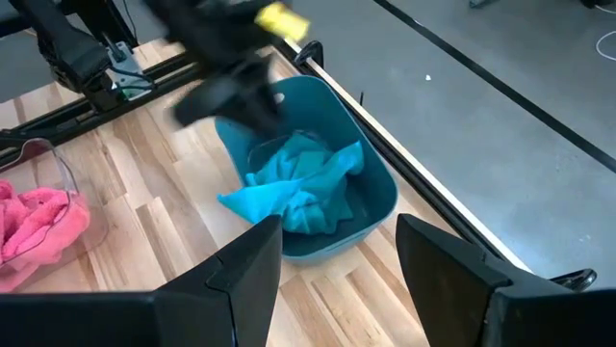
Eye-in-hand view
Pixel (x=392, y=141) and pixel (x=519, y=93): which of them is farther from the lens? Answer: pixel (x=519, y=93)
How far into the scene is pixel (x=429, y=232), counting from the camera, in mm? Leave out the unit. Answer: 89
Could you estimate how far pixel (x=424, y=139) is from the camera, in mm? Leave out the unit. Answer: 1610
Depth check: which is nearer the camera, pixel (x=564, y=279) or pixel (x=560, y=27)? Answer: pixel (x=564, y=279)
